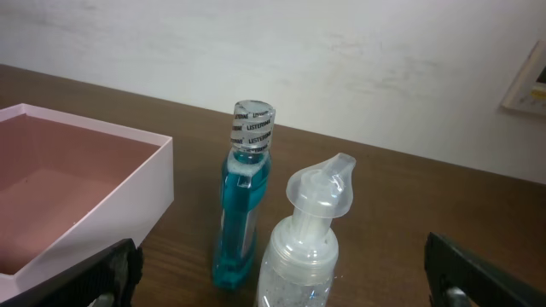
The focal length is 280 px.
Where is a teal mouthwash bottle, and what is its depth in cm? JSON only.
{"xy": [247, 162], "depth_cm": 21.0}
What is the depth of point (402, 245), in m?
0.355
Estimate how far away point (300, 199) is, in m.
0.150
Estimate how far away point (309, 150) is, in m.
0.542
